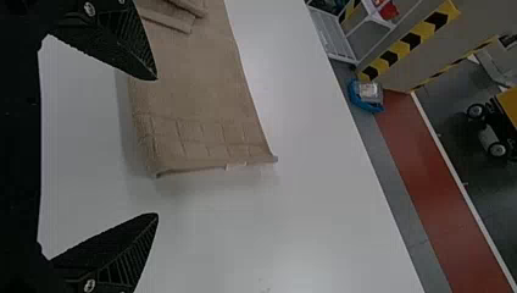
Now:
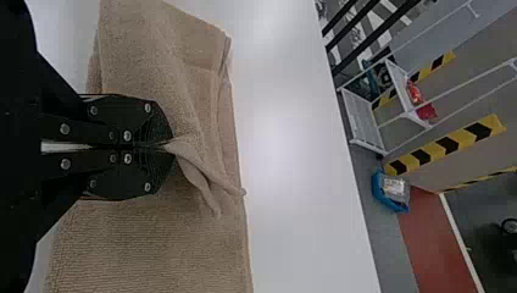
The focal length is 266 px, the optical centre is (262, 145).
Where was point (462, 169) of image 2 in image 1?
[427, 62]
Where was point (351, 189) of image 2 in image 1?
[319, 49]
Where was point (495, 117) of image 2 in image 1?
[450, 3]
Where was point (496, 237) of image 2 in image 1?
[463, 123]
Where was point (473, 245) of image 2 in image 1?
[443, 132]
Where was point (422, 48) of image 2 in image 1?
out of view
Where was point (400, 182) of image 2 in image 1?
[373, 85]
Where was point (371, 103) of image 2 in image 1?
[337, 16]
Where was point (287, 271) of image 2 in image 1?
[280, 93]
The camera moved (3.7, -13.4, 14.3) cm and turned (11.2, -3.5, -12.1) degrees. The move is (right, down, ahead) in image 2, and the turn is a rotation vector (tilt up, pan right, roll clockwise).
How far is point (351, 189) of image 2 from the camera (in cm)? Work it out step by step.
Same point in image 1: (319, 49)
Lens distortion: small
Corrected for the turn = (319, 49) rotated by (-11.2, 3.5, 12.1) degrees = (346, 118)
Shift in y = 118 - 189 = -71 px
Pixels from centre = 118 - 145 = -27 px
Depth = (focal length · move down - pixels from centre · move ahead) / shift = (266 · (-13.4) - (-27) · 14.3) / (-71) = (-3564.4 - (-386.1)) / (-71) = -3178.3 / (-71) = 44.8 cm
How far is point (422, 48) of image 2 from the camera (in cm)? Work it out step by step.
Same point in image 1: out of view, so can't triangulate
Depth ≈ 218.3 cm
